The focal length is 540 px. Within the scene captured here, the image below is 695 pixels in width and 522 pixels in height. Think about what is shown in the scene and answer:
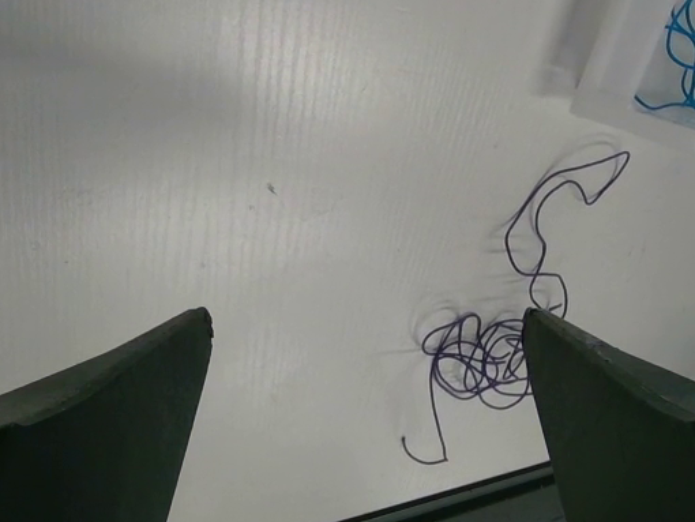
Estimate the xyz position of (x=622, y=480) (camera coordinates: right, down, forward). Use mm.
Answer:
(47, 38, 90)

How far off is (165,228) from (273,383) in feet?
0.394

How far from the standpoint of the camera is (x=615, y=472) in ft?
0.303

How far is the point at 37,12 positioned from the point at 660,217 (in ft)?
1.374

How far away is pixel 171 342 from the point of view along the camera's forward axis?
0.122 metres

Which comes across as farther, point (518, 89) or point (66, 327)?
point (518, 89)

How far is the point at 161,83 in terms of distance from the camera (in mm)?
219

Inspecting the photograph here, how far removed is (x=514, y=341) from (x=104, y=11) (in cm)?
33.3

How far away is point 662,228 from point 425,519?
1.051ft

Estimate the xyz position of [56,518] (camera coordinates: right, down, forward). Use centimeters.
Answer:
(-4.3, 3.8, 8.0)

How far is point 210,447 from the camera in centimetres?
32.5

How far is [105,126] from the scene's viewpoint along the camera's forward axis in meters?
0.219

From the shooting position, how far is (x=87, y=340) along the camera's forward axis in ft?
0.850

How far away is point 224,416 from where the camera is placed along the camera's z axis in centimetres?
31.7

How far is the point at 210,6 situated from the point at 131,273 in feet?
0.403

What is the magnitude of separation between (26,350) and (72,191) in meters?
0.081

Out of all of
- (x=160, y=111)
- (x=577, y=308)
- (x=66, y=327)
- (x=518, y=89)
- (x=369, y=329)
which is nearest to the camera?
(x=160, y=111)

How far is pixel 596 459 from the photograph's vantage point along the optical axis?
100 millimetres

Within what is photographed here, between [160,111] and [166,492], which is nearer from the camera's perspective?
[166,492]

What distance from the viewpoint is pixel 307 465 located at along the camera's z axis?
36.9cm

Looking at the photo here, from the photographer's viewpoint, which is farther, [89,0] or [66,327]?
[66,327]

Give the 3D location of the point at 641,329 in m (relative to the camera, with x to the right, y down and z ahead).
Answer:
(0.269, 0.062, 0.476)

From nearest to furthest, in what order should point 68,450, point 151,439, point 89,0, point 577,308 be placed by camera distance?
point 68,450 → point 151,439 → point 89,0 → point 577,308
